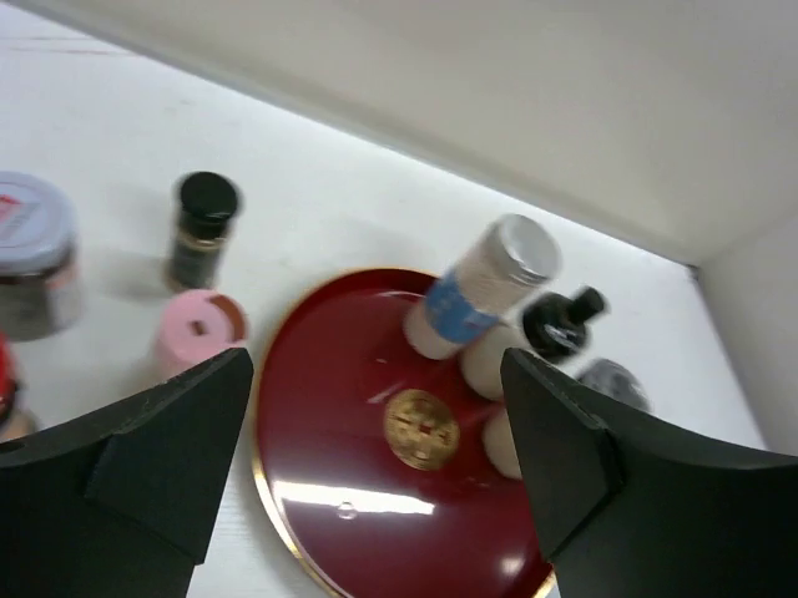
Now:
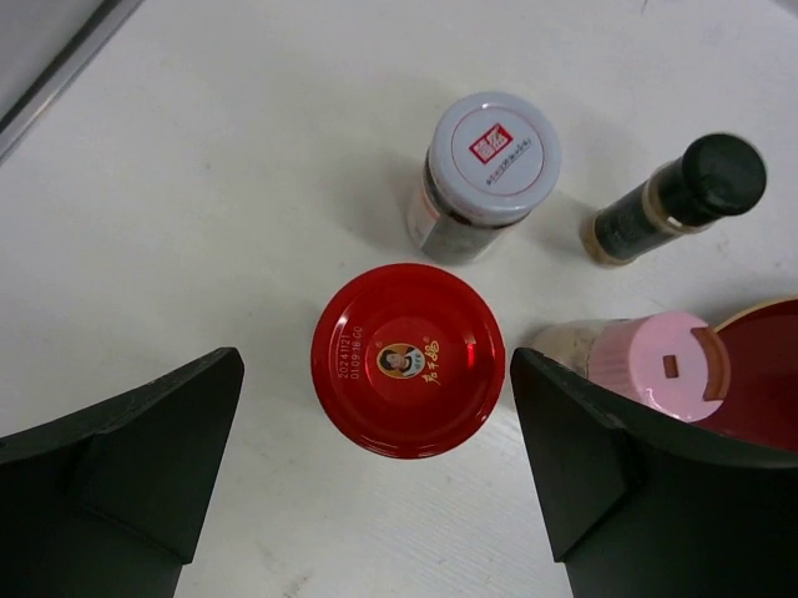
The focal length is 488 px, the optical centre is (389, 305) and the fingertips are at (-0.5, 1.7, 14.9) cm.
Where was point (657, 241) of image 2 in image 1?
[212, 262]
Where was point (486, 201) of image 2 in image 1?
[8, 253]
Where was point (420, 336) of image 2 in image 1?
out of view
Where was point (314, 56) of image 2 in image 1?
out of view
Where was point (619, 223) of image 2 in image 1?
[178, 260]
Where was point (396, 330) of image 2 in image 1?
out of view
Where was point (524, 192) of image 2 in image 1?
[42, 239]
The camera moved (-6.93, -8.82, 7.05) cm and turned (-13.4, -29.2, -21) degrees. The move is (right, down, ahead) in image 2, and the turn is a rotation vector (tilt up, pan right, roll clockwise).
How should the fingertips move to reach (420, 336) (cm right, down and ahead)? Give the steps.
Same point in image 1: out of view, so can't triangulate
Estimated depth ~ 16.4 cm
Right of the camera = (x - centre x) * depth / focal length = (420 - 389) * 16.4 / 488 = 1.0 cm
Down from the camera = (y - centre y) * depth / focal length = (336 - 305) * 16.4 / 488 = 1.0 cm
Offset = (right, down, depth) - fingertips = (1.0, 1.0, 16.4) - (-0.5, 1.7, 14.9) = (1.5, -0.7, 1.5) cm
If I closed now, would that point be between the fingertips? maybe
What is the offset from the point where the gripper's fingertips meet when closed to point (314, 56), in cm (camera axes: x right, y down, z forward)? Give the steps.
Same point in image 1: out of view, so can't triangulate
Estimated depth ~ 32.7 cm
Right of the camera ~ -5.1 cm
Down from the camera ~ -16.9 cm
Offset = (right, down, depth) - fingertips = (-5.1, -16.9, 32.7) - (-0.5, 1.7, 14.9) = (-4.6, -18.6, 17.8) cm
If I closed now, would that point be between the fingertips? no
